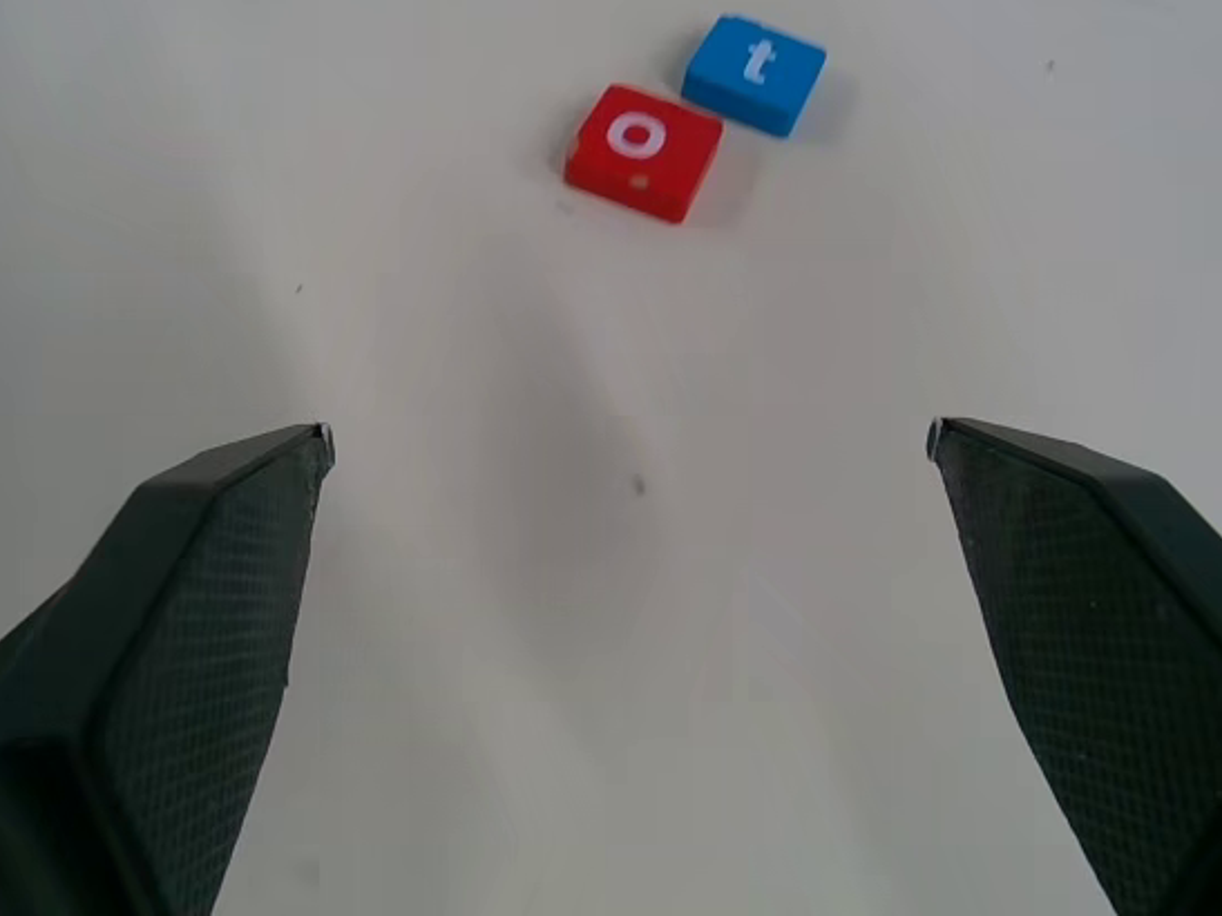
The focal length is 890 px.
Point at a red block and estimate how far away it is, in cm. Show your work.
Location: (642, 155)
Opposite edges: (582, 129), (705, 175)
Apparent span = sqrt((705 - 582)**2 + (175 - 129)**2) = 131 px
Actual span ~ 3.2 cm
Distance = focal length * actual span / apparent span = 890 * 3.2 / 131 = 21.7 cm
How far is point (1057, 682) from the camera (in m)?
0.077
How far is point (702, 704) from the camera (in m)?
0.151
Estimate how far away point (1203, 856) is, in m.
0.061
